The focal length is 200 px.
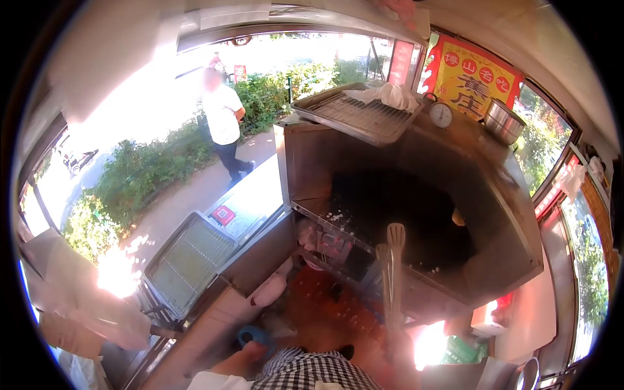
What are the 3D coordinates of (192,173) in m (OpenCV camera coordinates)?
(-2.279, -0.597, 3.014)

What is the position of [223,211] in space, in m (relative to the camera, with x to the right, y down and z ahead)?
(-0.486, 0.026, 0.932)

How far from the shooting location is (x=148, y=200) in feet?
8.082

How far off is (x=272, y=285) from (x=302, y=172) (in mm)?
682

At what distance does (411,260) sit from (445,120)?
55.0 centimetres

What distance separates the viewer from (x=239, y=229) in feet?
2.832

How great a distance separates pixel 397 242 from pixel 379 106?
0.516 meters

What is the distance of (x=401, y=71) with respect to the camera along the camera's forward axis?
129.1cm

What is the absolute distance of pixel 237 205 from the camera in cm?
97.9

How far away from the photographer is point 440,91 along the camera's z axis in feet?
3.908

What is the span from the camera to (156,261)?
697 mm

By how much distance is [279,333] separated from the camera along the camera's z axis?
115.4cm

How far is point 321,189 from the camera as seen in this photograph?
782mm

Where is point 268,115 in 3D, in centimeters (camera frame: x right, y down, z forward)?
(-125.6, -219.8, 439.5)

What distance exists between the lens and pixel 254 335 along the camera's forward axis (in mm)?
930

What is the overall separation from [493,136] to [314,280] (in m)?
1.481
